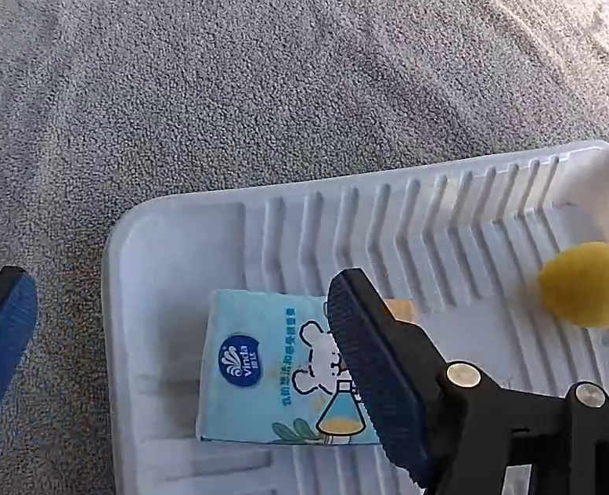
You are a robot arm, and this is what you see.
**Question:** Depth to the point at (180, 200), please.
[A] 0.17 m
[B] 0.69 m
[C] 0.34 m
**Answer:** A

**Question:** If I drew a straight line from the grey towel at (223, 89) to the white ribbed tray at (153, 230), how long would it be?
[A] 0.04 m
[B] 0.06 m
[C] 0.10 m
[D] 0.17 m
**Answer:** C

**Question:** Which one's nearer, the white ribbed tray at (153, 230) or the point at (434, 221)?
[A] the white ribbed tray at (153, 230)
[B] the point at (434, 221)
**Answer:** A

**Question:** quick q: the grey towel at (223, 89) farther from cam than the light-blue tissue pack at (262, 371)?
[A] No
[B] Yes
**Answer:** B

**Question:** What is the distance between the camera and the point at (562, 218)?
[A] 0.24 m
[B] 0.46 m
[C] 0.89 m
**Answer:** A

